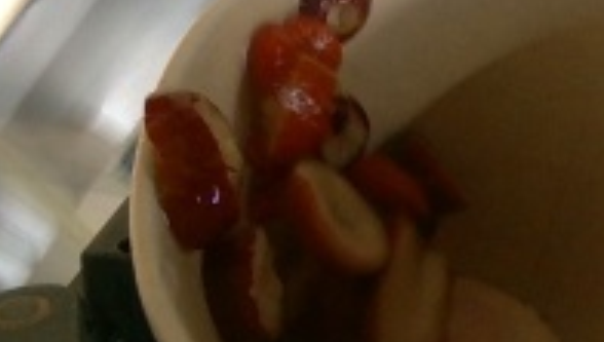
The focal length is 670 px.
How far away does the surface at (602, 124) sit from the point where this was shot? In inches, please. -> 4.3 inches.
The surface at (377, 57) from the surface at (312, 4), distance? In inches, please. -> 0.9 inches.
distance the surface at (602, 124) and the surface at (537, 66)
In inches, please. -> 0.6 inches.
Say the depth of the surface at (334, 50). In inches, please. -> 3.7 inches.
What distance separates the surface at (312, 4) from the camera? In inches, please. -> 3.8 inches.
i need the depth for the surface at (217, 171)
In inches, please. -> 3.2 inches.
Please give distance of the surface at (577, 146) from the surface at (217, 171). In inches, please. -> 2.8 inches.
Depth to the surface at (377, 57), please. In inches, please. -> 4.6 inches.
